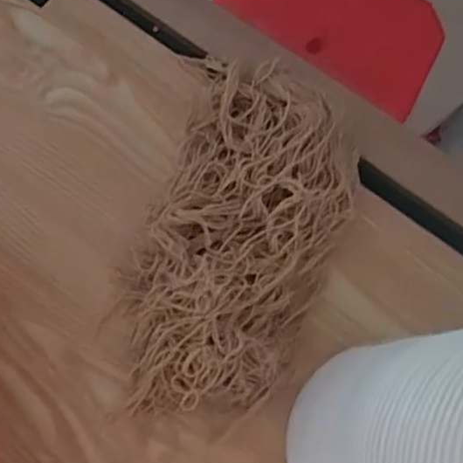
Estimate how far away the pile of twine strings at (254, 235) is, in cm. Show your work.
Edges: (271, 66), (135, 410)
Physical span ≈ 29.9 cm
Span in pixels = √((271 - 135)² + (410 - 66)²) = 370 px
Focal length ≈ 640 px
Distance from the camera = focal length · physical span / span in pixels = 640 · 29.9 / 370 = 51.7 cm
